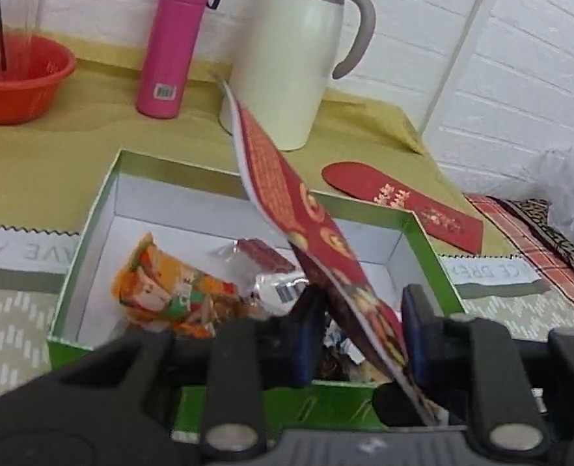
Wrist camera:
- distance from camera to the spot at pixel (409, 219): 18.0 inches
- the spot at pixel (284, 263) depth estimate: 14.9 inches
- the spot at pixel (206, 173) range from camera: 16.2 inches
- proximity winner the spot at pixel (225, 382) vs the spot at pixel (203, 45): the spot at pixel (225, 382)
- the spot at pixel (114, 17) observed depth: 23.6 inches
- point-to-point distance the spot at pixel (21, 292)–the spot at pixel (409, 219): 13.8 inches
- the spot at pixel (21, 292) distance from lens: 12.8 inches
